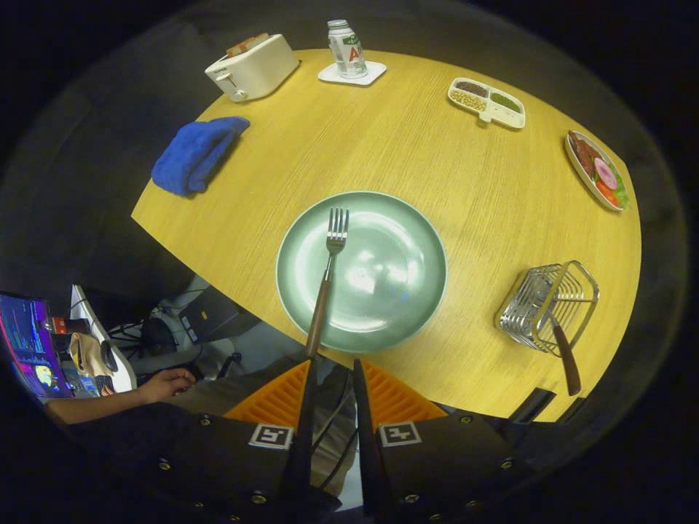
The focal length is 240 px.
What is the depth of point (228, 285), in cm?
34.0
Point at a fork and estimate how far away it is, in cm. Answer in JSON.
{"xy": [336, 235], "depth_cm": 30.3}
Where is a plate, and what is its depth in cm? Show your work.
Position in the image: (388, 266)
Edges: (276, 272), (446, 272)
Size in the image = 446 - 276 = 170 px
Actual size ≈ 20.8 cm
Distance = focal length × actual size / size in the image = 240 × 20.8 / 170 = 29.4 cm
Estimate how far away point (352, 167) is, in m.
0.325
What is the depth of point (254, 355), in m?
1.186
